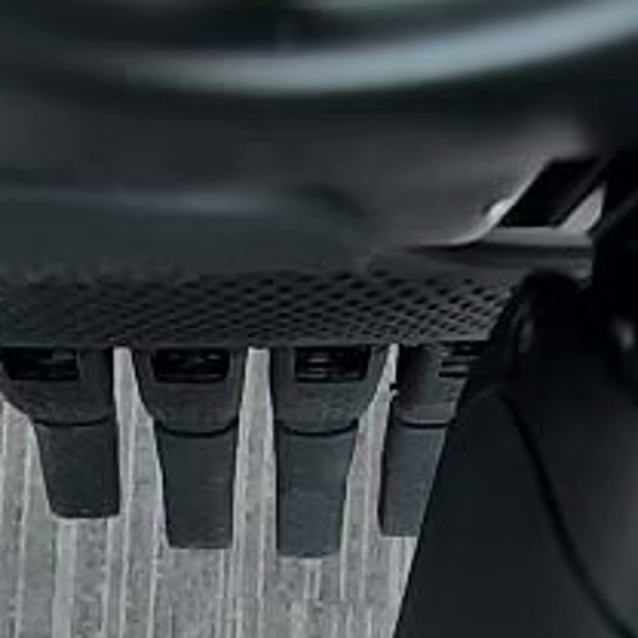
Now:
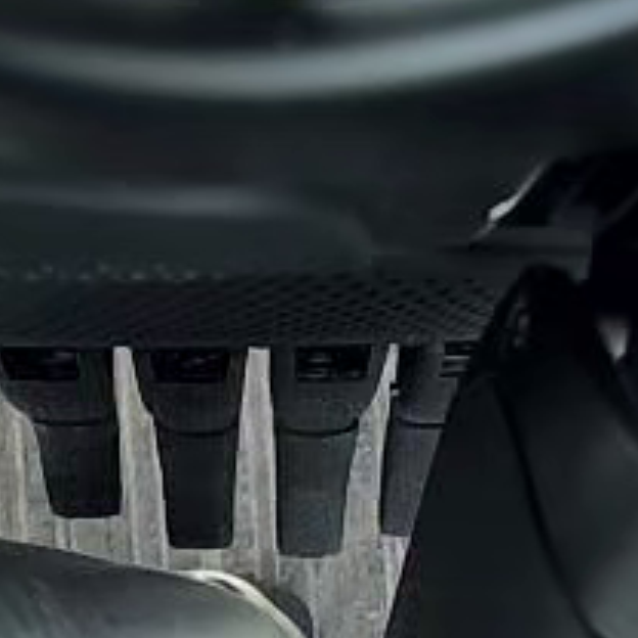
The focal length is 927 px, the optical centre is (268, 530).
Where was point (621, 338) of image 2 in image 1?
on the gripper
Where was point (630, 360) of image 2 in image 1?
on the gripper
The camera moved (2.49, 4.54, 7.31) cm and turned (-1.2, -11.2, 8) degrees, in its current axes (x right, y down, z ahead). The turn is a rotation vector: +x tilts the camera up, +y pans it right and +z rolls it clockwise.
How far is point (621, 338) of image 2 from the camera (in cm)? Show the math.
Same point in image 1: it moves with the camera, so can't triangulate
Depth by eye ≈ 6.4 cm
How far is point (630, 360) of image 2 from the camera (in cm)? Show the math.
Same point in image 1: it moves with the camera, so can't triangulate
Depth by eye ≈ 6.3 cm
